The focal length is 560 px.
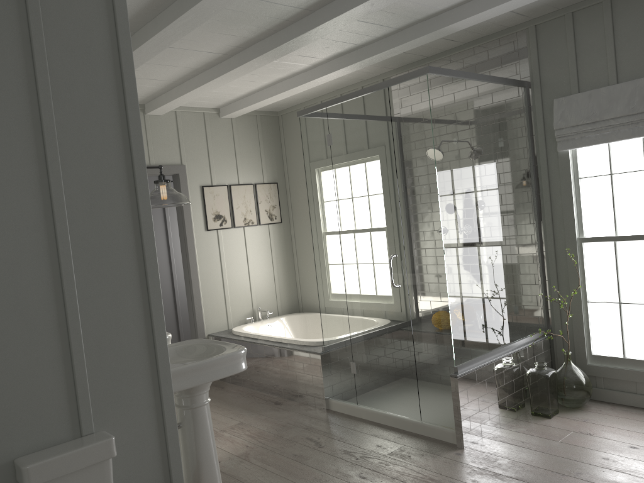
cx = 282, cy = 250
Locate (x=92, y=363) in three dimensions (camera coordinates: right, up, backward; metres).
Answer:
(-0.73, -0.44, -2.15)

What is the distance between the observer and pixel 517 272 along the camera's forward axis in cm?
398

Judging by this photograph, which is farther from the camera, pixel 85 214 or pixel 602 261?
pixel 602 261

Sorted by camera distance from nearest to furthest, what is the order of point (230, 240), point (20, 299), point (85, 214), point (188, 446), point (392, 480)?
point (20, 299) → point (85, 214) → point (188, 446) → point (392, 480) → point (230, 240)

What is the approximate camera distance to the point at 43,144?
2.06 meters

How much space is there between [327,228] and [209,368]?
1.87 m

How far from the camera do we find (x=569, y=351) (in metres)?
3.92

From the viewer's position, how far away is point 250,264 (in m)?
6.03

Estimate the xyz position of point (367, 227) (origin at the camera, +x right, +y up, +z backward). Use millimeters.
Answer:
(594, 161, -3909)

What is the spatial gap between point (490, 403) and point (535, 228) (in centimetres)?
139

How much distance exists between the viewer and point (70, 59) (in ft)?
6.98

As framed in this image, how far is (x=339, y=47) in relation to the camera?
421 centimetres

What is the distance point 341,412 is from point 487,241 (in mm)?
1706

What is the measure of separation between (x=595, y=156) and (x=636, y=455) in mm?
1955

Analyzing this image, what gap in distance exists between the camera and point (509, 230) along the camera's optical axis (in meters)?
3.93

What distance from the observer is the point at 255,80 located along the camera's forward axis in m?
4.91

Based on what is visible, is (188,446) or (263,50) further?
(263,50)

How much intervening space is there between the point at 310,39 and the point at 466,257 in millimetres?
1751

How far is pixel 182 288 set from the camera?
6978mm

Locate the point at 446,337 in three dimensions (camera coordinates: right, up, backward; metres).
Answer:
(1.03, -0.55, -3.50)

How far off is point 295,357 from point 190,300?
1487mm

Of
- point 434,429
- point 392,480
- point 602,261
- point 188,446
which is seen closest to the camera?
point 188,446

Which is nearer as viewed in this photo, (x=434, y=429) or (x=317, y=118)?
(x=434, y=429)
